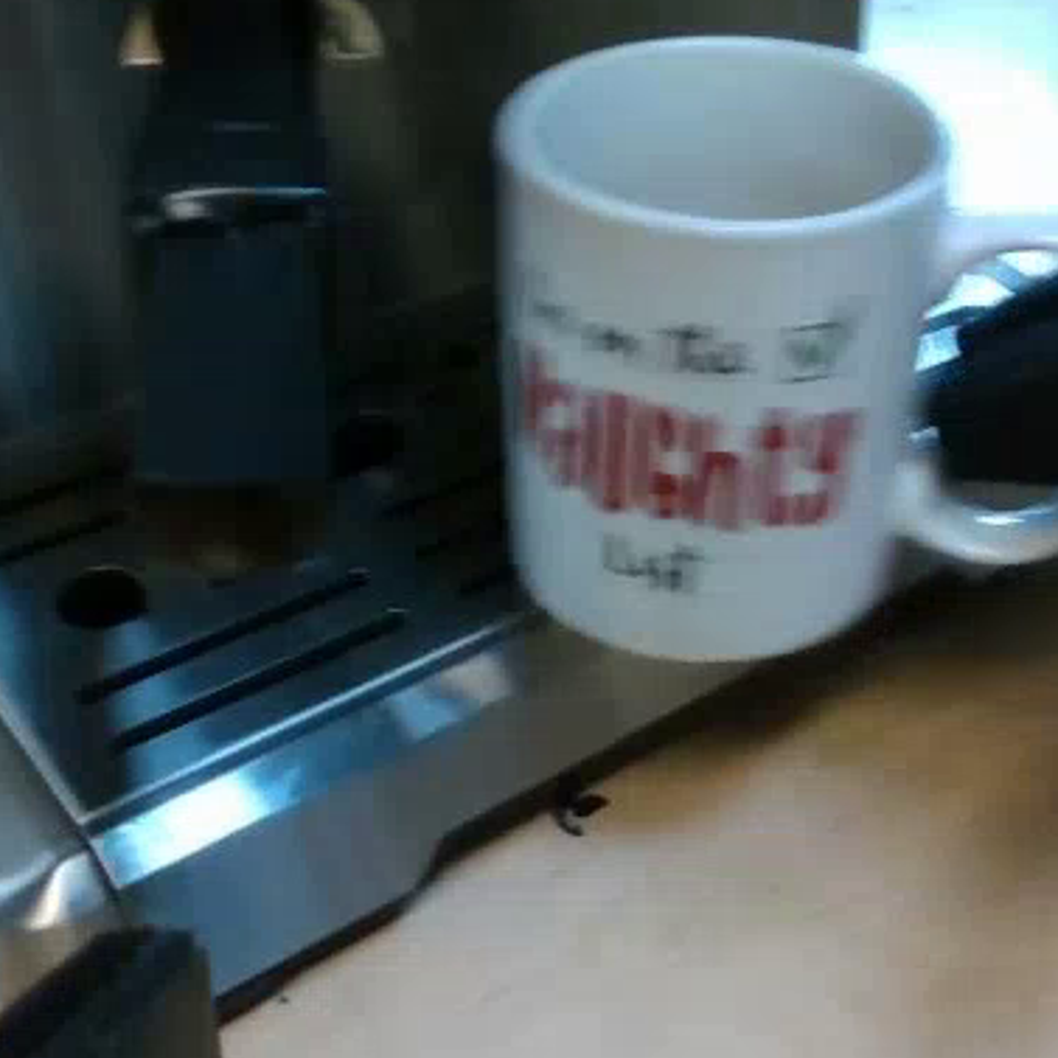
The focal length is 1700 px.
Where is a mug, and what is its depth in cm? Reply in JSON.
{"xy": [717, 357], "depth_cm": 28.9}
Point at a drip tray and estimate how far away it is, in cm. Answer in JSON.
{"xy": [239, 652], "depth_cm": 34.7}
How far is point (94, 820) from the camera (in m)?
0.32
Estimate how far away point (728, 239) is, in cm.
27.4
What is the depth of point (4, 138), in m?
0.34
